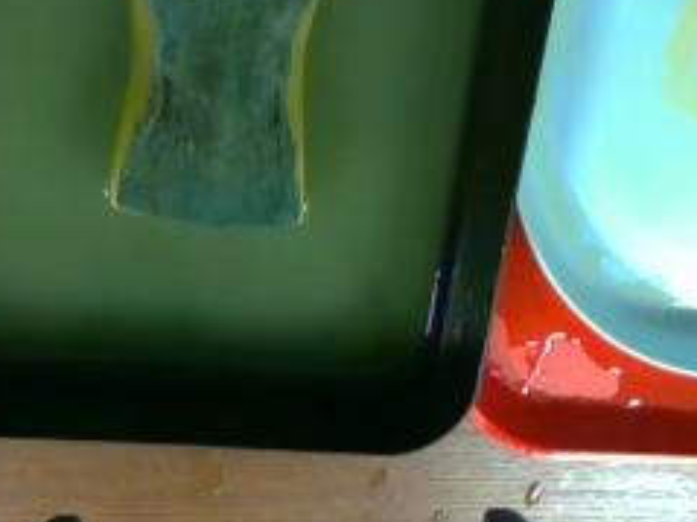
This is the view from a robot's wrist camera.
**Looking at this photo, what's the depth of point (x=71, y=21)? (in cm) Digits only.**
26.0

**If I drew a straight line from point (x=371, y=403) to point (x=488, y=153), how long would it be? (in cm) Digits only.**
9.0

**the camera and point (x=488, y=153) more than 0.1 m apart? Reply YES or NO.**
YES

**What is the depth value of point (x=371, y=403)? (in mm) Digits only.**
311

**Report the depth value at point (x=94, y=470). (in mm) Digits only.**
323

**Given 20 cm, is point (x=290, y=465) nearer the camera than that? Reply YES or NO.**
NO

